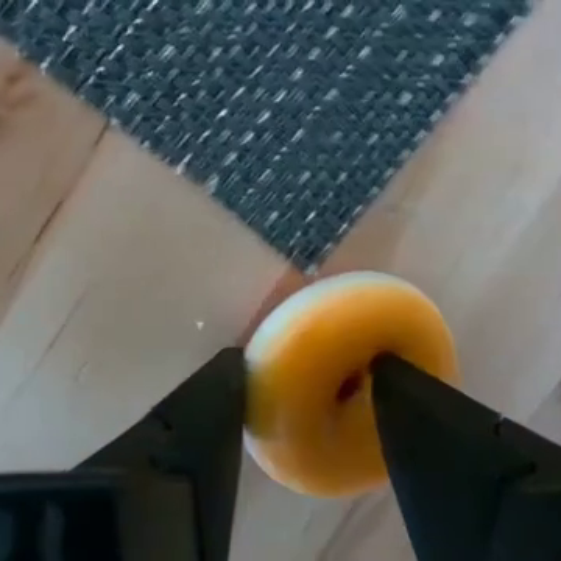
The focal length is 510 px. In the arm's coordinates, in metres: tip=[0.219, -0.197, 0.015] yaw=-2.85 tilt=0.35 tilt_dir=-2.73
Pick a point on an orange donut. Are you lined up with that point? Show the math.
Orange donut: pixel (346, 379)
Going straight down, the gripper lands at: (316, 373)
Gap right in the image ≈ 0.004 m
Gap up in the image ≈ 0.000 m
Image right, in the arm's axes = (cos(yaw), sin(yaw)) = (cos(-2.85), sin(-2.85)) = (-0.958, -0.287)
Image up, in the arm's axes = (-sin(yaw), cos(yaw)) = (0.287, -0.958)
Move = gap right · image right + gap up · image up = 0.004 · (-0.958, -0.287) + 0.000 · (0.287, -0.958) = (-0.004, -0.001) m
Goal = tip + move = (0.219, -0.197) + (-0.004, -0.001) = (0.215, -0.198) m
Length of the move = √((-0.004)² + (-0.001)²) = 0.004 m
Lined up (within 0.02 m)? 0.004 < 0.02, so yes
